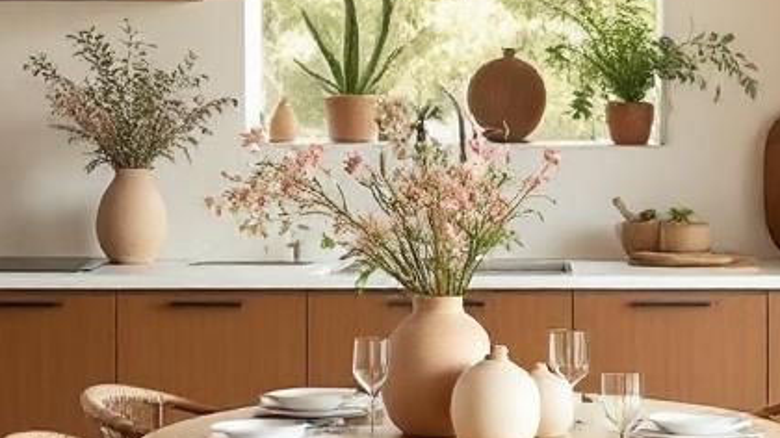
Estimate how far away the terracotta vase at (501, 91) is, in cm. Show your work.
Endpoints: (507, 49), (507, 144)
Physical span: about 30.2 cm
Span in the image = 144 - 49 = 95 px
Focal length: about 2280 px
Distance = focal length * physical span / span in the image = 2280 * 30.2 / 95 = 724.8 cm
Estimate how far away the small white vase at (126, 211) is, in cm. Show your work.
Endpoints: (130, 168), (130, 267)
Physical span: about 29.5 cm
Span in the image = 267 - 168 = 99 px
Distance = focal length * physical span / span in the image = 2280 * 29.5 / 99 = 679.4 cm
